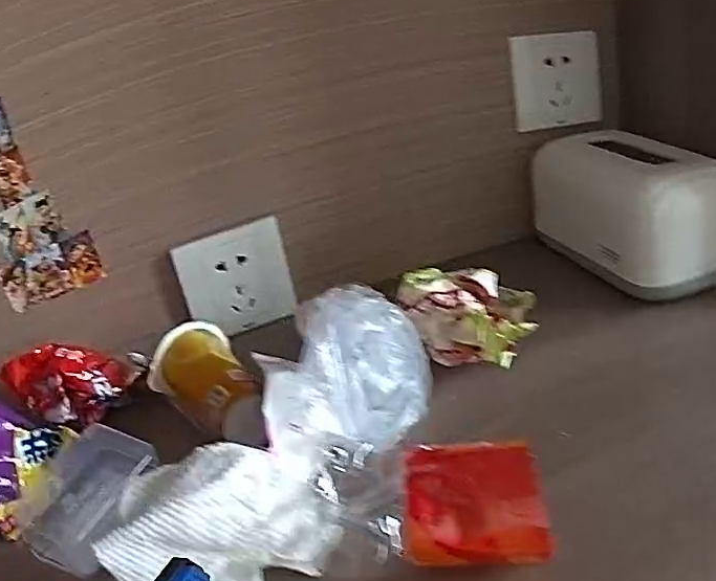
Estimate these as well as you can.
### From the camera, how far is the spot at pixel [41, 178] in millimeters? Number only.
440

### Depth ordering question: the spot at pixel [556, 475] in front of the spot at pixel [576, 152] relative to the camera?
yes

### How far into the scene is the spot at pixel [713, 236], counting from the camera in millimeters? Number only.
412

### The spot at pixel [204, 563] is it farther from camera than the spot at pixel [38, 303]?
no

